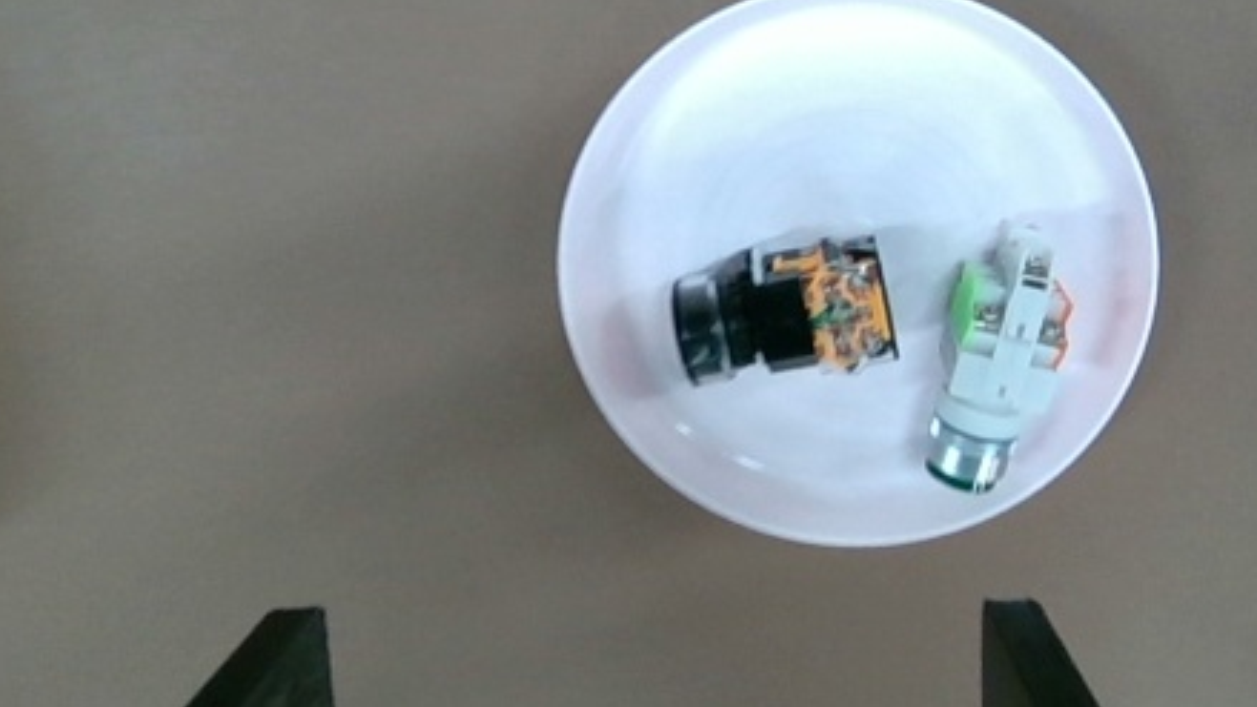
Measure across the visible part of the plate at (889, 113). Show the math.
Physical span ≈ 18.6 cm
Edges: (559, 263), (1158, 263)
Span in the image = 1158 − 559 = 599 px
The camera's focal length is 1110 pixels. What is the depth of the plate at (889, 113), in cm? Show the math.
Distance = focal length × physical span / span in the image = 1110 × 18.6 / 599 = 34.5 cm
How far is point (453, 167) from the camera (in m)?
0.367
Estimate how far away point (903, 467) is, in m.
0.372
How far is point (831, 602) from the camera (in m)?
0.399
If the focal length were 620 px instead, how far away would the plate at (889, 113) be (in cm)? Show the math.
Distance = focal length × physical span / span in the image = 620 × 18.6 / 599 = 19.3 cm
